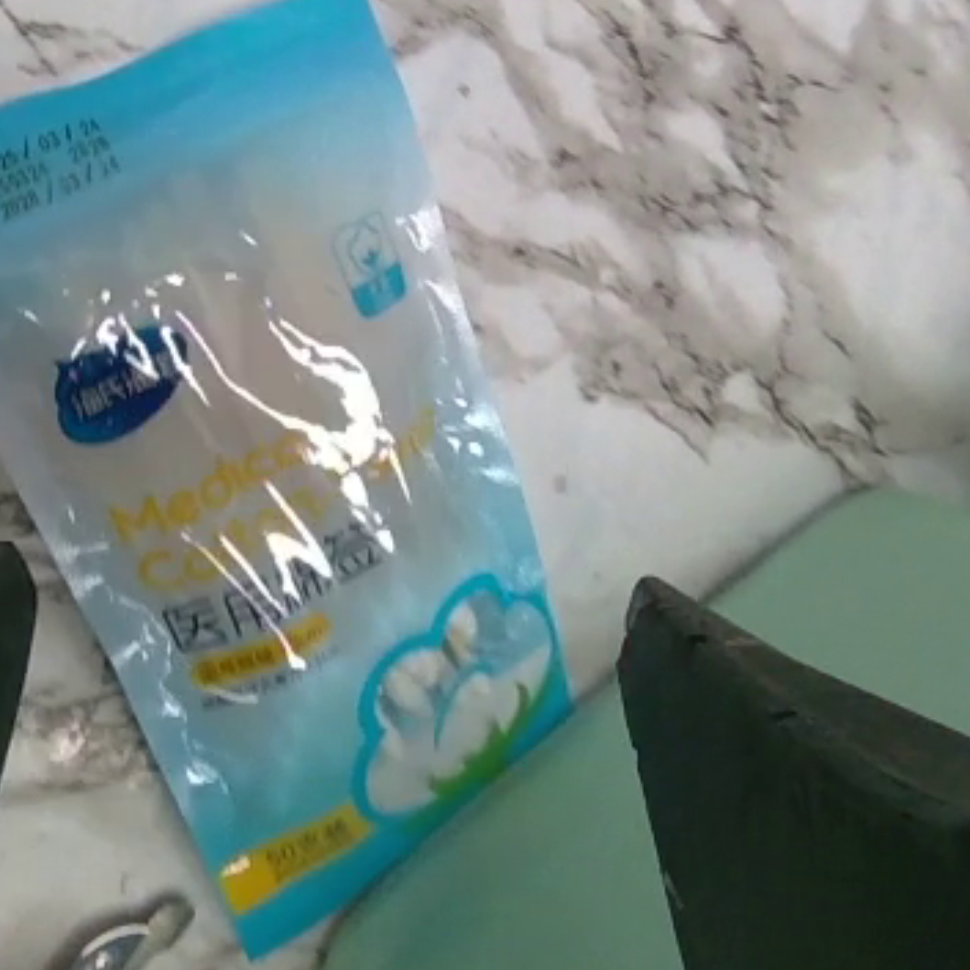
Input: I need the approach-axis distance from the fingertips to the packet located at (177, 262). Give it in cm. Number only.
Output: 6.5
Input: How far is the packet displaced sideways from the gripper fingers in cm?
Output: left 2.4
